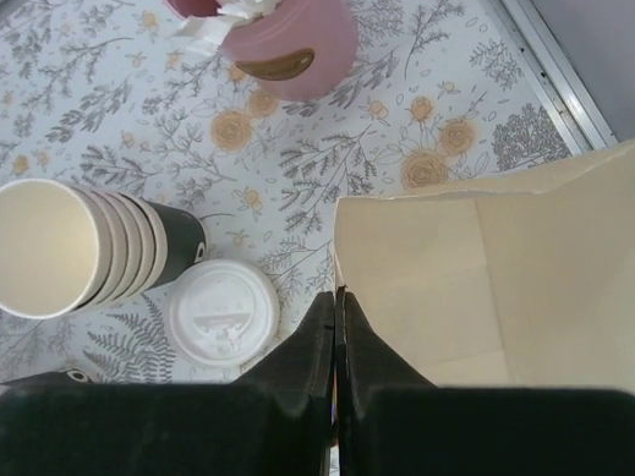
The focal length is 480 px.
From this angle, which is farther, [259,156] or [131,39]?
[131,39]

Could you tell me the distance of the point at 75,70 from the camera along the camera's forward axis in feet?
1.610

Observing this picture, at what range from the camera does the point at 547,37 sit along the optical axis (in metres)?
0.392

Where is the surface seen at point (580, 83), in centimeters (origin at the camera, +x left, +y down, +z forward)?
(-21.8, -12.8, 38.6)

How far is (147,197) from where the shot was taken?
47.3 cm

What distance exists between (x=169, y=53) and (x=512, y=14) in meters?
0.313

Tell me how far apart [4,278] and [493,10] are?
41.6 cm

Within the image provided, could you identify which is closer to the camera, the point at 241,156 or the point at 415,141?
the point at 415,141

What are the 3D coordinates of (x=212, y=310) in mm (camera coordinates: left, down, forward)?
(92, 63, 424)

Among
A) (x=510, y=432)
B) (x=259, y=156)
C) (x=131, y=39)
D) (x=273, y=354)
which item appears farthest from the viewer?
(x=131, y=39)

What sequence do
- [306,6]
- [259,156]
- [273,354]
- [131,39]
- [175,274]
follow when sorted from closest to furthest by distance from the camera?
[273,354]
[306,6]
[175,274]
[259,156]
[131,39]

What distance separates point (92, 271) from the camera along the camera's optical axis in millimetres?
286

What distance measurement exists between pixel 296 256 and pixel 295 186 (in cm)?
6.3

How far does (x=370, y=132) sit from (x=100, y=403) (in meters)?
0.406

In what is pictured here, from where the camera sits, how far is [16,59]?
50.8cm

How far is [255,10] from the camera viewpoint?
0.227 metres

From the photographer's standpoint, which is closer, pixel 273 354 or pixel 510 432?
pixel 510 432

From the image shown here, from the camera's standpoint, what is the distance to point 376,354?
9.3 cm

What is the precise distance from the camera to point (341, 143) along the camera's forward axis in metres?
0.427

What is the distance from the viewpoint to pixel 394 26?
0.415 metres

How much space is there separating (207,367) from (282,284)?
0.110 m

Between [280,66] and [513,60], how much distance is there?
0.197 meters

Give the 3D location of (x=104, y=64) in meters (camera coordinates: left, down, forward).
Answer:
(0.210, -0.171, 0.483)
